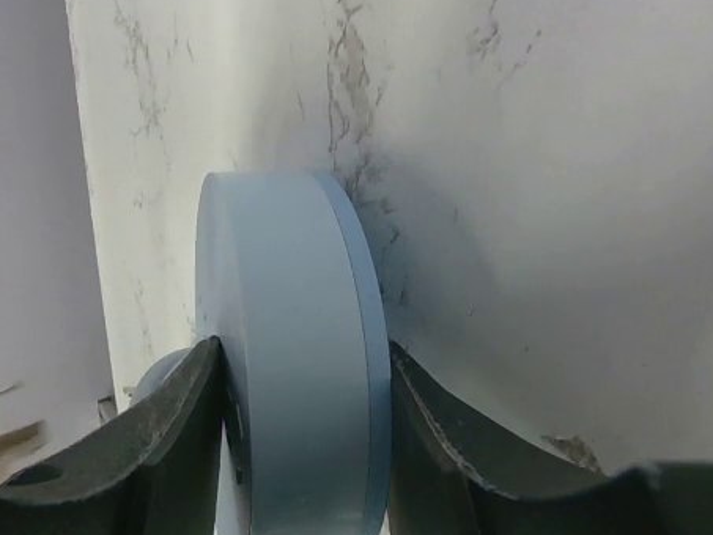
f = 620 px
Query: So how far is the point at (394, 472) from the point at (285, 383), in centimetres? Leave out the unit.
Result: 2.5
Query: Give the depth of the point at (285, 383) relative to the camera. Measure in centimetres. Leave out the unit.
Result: 10.9
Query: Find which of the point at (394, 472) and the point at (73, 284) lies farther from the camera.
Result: point at (73, 284)
